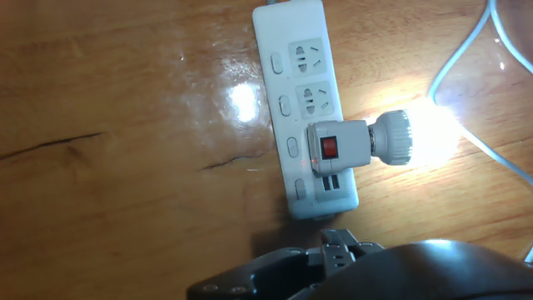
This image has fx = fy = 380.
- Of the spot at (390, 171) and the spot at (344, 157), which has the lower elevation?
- The spot at (390, 171).
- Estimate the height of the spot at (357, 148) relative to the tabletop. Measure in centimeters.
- About 9.3cm.
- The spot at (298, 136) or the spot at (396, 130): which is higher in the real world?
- The spot at (396, 130).
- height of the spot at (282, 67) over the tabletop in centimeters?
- About 3.3cm.
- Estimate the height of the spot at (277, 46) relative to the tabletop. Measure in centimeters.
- About 3.2cm.
